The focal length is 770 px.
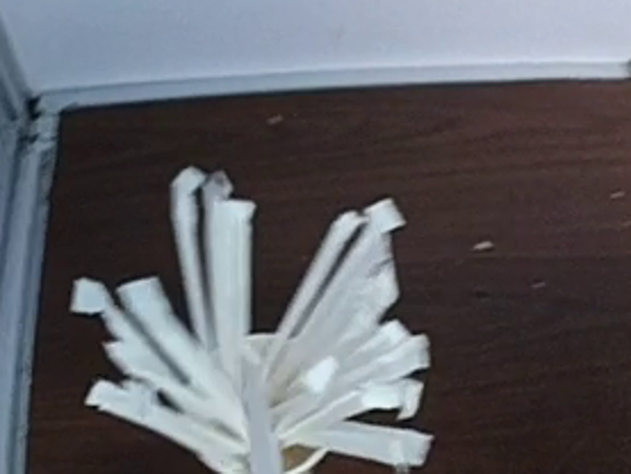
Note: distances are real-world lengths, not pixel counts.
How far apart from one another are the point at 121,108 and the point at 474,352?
0.379 m

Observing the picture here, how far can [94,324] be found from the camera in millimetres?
567

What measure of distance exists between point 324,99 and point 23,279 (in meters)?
0.307

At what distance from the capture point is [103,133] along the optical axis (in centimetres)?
66.5

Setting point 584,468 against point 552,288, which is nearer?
point 584,468

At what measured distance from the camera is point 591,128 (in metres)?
0.673

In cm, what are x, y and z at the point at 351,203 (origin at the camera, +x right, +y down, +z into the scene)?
(3.0, -2.7, 62.7)

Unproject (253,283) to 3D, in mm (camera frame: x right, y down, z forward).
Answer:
(-47, 36, 588)

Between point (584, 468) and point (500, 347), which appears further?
point (500, 347)

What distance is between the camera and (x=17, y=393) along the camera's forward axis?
55.0 cm

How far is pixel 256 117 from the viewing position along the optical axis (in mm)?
675

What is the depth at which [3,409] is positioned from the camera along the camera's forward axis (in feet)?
1.801

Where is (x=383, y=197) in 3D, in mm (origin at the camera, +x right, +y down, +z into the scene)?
(56, -33, 630)

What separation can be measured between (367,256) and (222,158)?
324 millimetres

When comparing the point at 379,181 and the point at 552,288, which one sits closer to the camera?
the point at 552,288

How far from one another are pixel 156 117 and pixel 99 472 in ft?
1.054

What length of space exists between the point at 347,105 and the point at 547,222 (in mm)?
205

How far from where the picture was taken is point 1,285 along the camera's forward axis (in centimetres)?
60.7

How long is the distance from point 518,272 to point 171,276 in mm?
273

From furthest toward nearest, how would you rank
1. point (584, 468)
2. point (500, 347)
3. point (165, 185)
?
point (165, 185)
point (500, 347)
point (584, 468)

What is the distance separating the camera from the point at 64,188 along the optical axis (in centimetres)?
63.4

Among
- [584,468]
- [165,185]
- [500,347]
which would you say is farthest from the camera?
[165,185]

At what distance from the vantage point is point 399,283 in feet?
1.930
